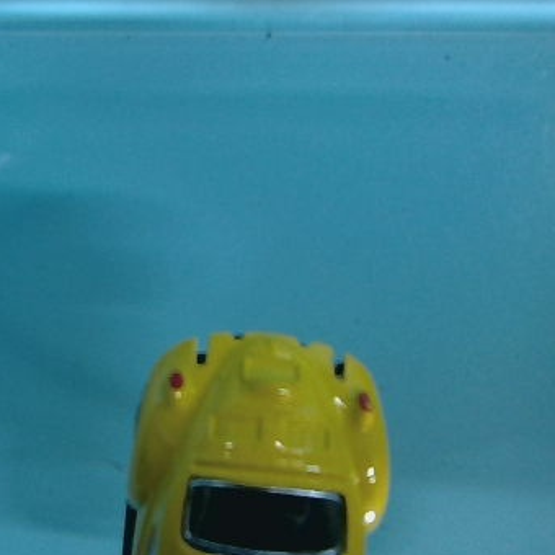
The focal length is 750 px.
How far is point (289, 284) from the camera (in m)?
0.207
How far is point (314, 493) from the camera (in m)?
0.122
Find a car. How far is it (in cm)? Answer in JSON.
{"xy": [261, 464], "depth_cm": 12.3}
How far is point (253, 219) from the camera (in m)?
0.204
